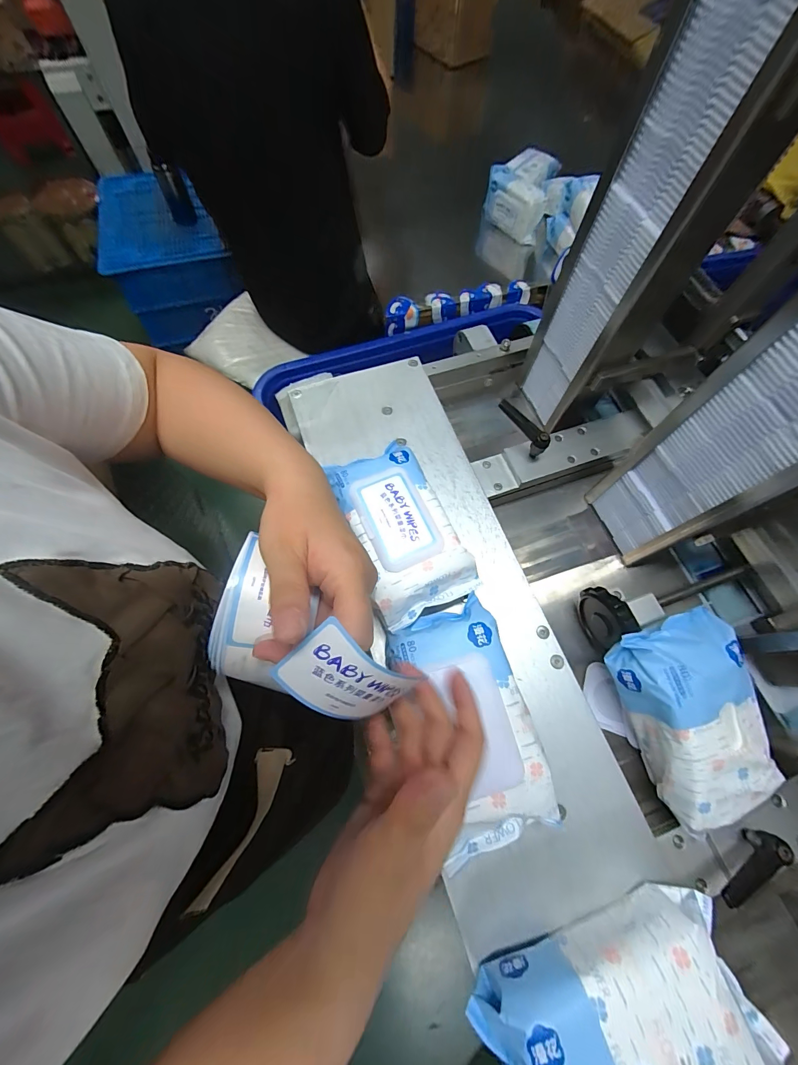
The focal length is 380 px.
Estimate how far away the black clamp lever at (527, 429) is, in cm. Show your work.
Edges: (503, 398), (539, 456)
True size ~ 7.8 cm
Apparent size = sqrt((539 - 503)**2 + (456 - 398)**2) = 68 px
Distance = focal length * true size / apparent size = 380 * 7.8 / 68 = 43.6 cm
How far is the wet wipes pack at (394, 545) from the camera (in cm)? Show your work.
Edges: (390, 442), (452, 602)
True size ~ 17.1 cm
Apparent size = sqrt((452 - 390)**2 + (602 - 442)**2) = 172 px
Distance = focal length * true size / apparent size = 380 * 17.1 / 172 = 37.8 cm
